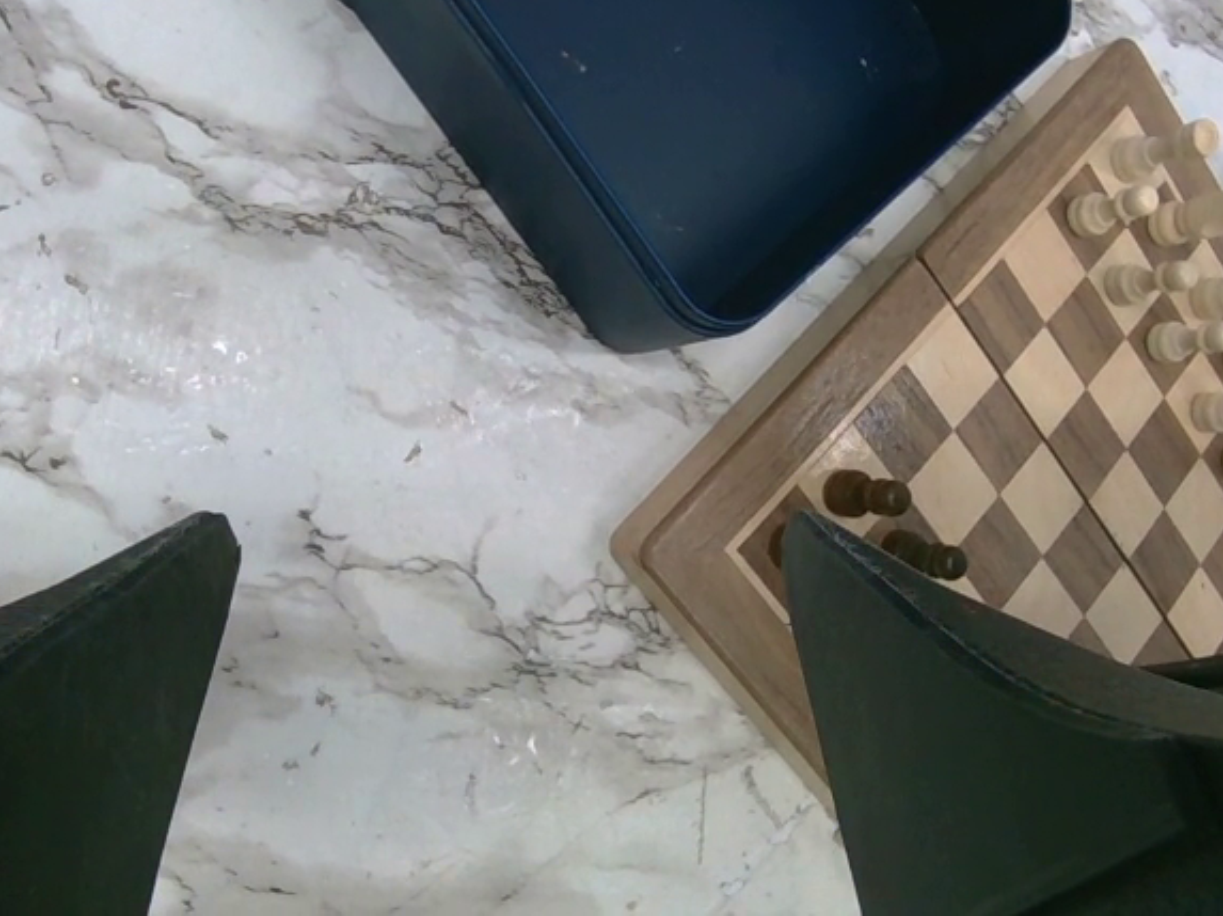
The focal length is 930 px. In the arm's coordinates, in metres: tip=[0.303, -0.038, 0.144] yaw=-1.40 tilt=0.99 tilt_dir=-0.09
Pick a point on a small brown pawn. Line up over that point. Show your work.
Small brown pawn: pixel (859, 494)
Where the gripper would land: (361, 508)
Gap right in the picture ≈ 0.148 m
Gap up in the picture ≈ 0.004 m
Picture right, in the arm's axes = (cos(yaw), sin(yaw)) = (cos(-1.40), sin(-1.40)) = (0.170, -0.985)
Picture up, in the arm's axes = (-sin(yaw), cos(yaw)) = (0.985, 0.170)
Move = gap right · picture right + gap up · picture up = 0.148 · (0.170, -0.985) + 0.004 · (0.985, 0.170) = (0.029, -0.145) m
Goal = tip + move = (0.303, -0.038) + (0.029, -0.145) = (0.332, -0.183) m
Length of the move = √(0.029² + (-0.145)²) = 0.148 m
Already lined up (within 0.02 m)? 0.148 ≥ 0.02, so no
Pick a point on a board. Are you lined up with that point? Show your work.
Board: pixel (972, 383)
Where the gripper would land: (361, 508)
Gap right in the picture ≈ 0.206 m
Gap up in the picture ≈ 0.041 m
Picture right, in the arm's axes = (cos(yaw), sin(yaw)) = (cos(-1.40), sin(-1.40)) = (0.170, -0.985)
Picture up, in the arm's axes = (-sin(yaw), cos(yaw)) = (0.985, 0.170)
Move = gap right · picture right + gap up · picture up = 0.206 · (0.170, -0.985) + 0.041 · (0.985, 0.170) = (0.075, -0.196) m
Goal = tip + move = (0.303, -0.038) + (0.075, -0.196) = (0.378, -0.234) m
Length of the move = √(0.075² + (-0.196)²) = 0.210 m
Lined up (within 0.02 m)? 0.210 ≥ 0.02, so no
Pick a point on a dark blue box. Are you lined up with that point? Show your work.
Dark blue box: pixel (720, 56)
Where the gripper would land: (361, 508)
Gap right in the picture ≈ 0.119 m
Gap up in the picture ≈ 0.153 m
Picture right, in the arm's axes = (cos(yaw), sin(yaw)) = (cos(-1.40), sin(-1.40)) = (0.170, -0.985)
Picture up, in the arm's axes = (-sin(yaw), cos(yaw)) = (0.985, 0.170)
Move = gap right · picture right + gap up · picture up = 0.119 · (0.170, -0.985) + 0.153 · (0.985, 0.170) = (0.171, -0.091) m
Goal = tip + move = (0.303, -0.038) + (0.171, -0.091) = (0.474, -0.129) m
Length of the move = √(0.171² + (-0.091)²) = 0.194 m
Lined up (within 0.02 m)? 0.194 ≥ 0.02, so no
